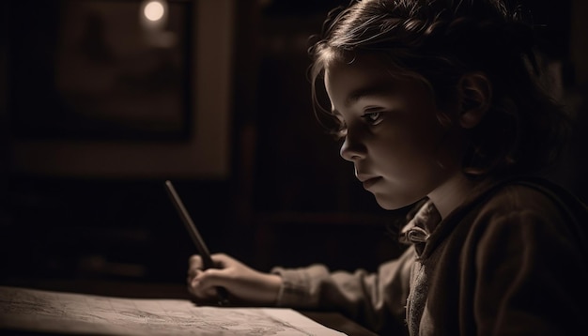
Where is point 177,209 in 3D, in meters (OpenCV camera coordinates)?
(-0.16, 0.06, 0.85)

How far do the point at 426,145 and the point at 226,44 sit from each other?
1888mm

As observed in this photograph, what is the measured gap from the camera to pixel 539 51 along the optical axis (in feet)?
2.41

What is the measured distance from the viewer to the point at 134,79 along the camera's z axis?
238cm

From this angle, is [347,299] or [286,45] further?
[286,45]

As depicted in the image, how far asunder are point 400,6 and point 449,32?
3.3 inches

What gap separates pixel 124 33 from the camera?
93.1 inches

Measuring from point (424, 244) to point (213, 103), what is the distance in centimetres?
180

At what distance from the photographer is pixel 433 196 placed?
25.0 inches

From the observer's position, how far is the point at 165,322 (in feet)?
2.11

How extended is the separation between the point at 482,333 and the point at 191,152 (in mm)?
1986

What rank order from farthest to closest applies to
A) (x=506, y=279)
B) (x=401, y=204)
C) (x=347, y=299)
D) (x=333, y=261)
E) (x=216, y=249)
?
1. (x=216, y=249)
2. (x=333, y=261)
3. (x=347, y=299)
4. (x=401, y=204)
5. (x=506, y=279)

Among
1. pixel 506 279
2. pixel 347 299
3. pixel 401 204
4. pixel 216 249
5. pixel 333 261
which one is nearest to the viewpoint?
pixel 506 279

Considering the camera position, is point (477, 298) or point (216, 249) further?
point (216, 249)

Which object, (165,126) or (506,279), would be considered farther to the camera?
(165,126)

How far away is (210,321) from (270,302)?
0.64 feet

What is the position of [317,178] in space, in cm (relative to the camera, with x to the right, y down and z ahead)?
(8, 4, 205)

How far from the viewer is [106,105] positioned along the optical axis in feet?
7.78

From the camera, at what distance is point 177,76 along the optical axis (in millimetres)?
2389

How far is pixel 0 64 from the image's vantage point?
2365mm

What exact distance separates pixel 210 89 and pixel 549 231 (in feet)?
6.61

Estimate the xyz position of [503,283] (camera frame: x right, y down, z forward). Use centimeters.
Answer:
(15, 9, 46)

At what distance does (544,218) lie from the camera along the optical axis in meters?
0.47
